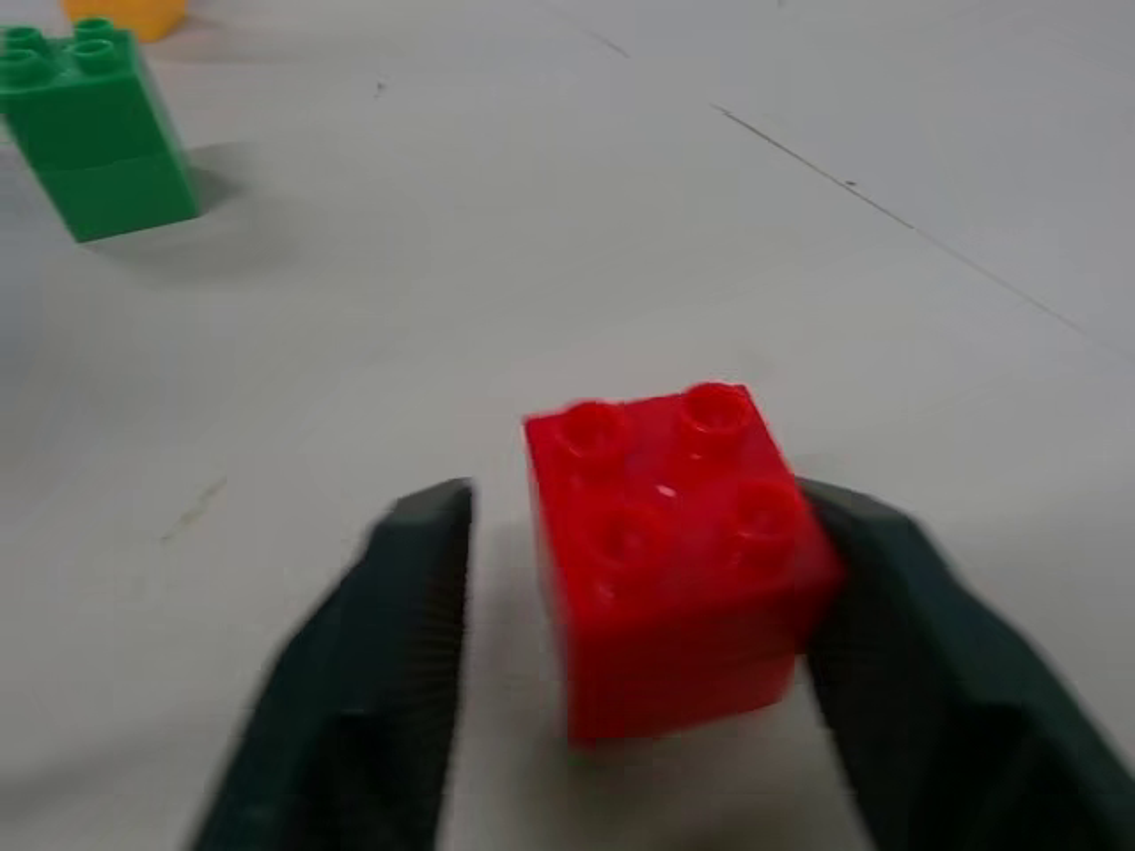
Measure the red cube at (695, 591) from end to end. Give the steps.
Actual size: about 4.4 cm
Edge pixels: (667, 396), (714, 719)
Size in pixels = sqrt((714 - 667)^2 + (719 - 396)^2) = 326 px
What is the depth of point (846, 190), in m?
0.191
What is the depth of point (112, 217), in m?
0.176
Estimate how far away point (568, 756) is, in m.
0.093
